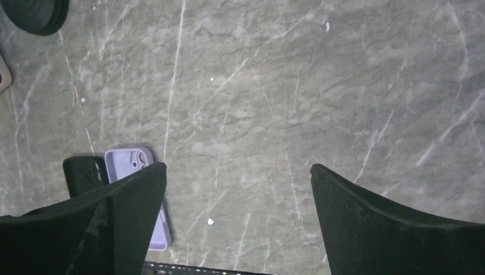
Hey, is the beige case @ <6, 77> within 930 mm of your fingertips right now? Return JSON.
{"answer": true}
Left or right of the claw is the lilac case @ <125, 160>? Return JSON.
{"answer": "left"}
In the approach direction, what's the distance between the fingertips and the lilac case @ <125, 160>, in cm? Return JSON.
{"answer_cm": 11.3}
